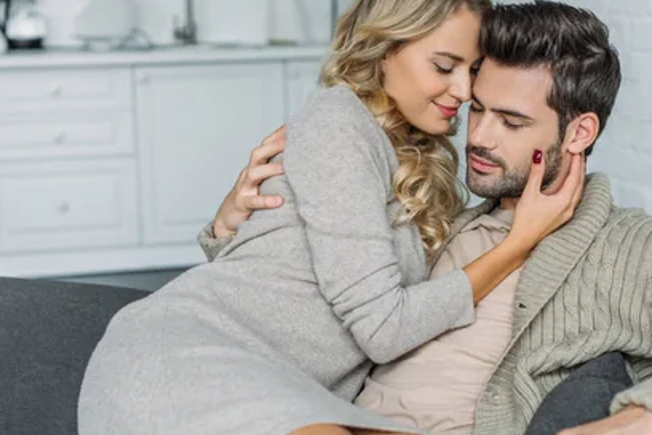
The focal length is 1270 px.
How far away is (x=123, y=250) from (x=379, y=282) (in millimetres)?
3454

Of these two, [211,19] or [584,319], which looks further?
[211,19]

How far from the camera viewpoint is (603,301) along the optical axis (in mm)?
1980

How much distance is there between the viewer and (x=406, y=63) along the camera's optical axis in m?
2.12

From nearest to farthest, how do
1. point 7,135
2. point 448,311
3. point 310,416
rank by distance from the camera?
point 310,416, point 448,311, point 7,135

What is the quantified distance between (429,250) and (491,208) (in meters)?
0.17

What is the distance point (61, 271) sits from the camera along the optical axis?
513 cm

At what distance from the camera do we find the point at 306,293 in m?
1.96

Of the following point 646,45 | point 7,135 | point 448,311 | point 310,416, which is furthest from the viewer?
point 7,135

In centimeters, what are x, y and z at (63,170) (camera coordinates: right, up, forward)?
(-104, 19, 508)

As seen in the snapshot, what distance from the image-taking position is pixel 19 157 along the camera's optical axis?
5037mm

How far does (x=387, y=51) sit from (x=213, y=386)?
27.9 inches

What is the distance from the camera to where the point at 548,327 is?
1.99 m

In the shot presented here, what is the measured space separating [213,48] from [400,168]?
323 cm

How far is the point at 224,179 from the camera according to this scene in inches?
207

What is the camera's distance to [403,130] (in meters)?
2.20

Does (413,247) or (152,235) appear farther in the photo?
(152,235)

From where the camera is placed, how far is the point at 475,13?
83.7 inches

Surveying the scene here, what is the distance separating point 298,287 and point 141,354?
280 mm

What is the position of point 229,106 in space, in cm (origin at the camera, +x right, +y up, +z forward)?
(-39, 45, 521)

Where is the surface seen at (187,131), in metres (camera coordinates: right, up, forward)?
(-0.56, 0.35, 5.19)

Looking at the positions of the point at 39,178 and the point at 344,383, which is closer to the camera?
the point at 344,383

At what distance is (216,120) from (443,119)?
10.2 ft
